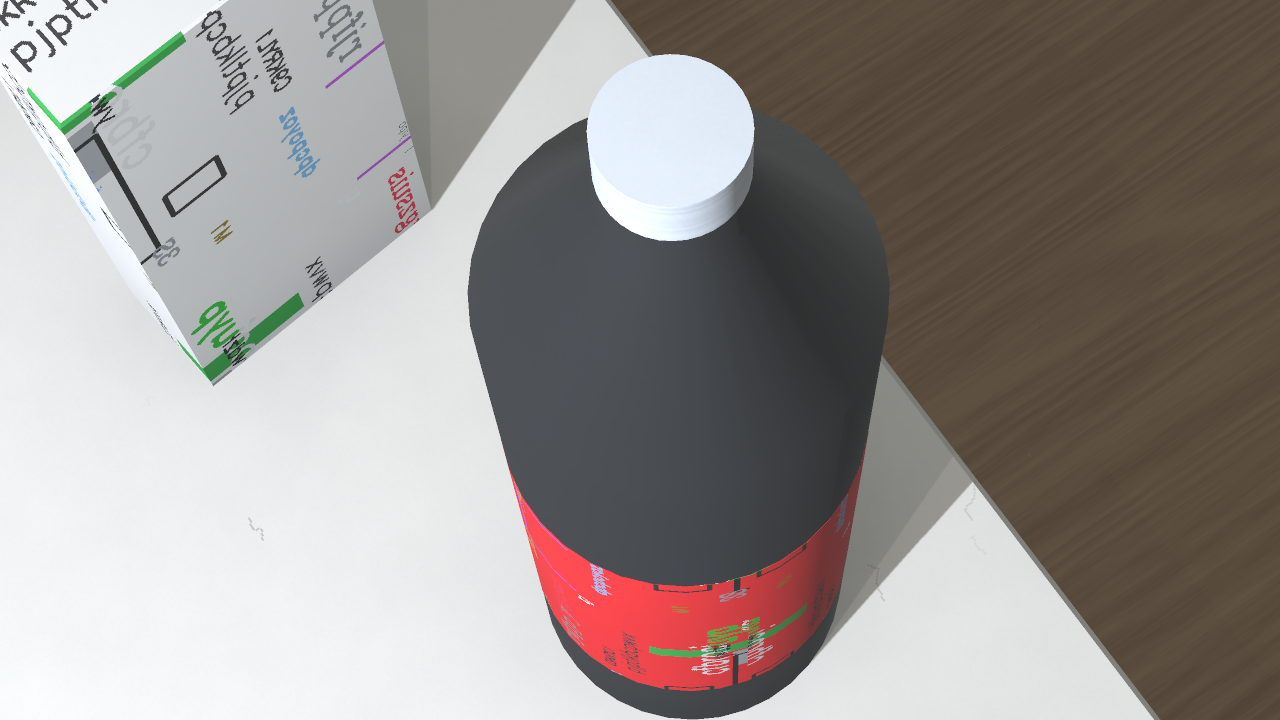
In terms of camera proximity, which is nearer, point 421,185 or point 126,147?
point 126,147

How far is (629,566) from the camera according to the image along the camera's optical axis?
0.57 m

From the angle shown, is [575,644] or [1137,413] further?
[1137,413]

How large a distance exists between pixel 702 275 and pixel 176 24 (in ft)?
0.61

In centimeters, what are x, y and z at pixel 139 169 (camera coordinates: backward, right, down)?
(-63.0, -12.6, -4.8)

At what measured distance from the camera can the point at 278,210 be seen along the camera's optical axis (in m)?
0.70

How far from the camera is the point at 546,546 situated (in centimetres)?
60.6

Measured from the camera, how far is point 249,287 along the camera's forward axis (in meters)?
0.73

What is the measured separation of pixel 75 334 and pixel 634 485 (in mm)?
318

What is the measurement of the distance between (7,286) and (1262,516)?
89.3 centimetres

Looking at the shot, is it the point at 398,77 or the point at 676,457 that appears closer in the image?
the point at 676,457

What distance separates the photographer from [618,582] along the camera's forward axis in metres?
0.59

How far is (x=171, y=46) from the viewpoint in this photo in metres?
0.60

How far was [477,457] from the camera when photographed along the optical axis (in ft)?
2.48

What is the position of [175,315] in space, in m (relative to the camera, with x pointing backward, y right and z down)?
(-0.708, -0.131, -0.013)

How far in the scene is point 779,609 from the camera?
24.70 inches

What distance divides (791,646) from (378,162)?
0.18m

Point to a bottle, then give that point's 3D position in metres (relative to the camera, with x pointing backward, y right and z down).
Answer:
[683, 384], at (-0.487, 0.008, 0.005)
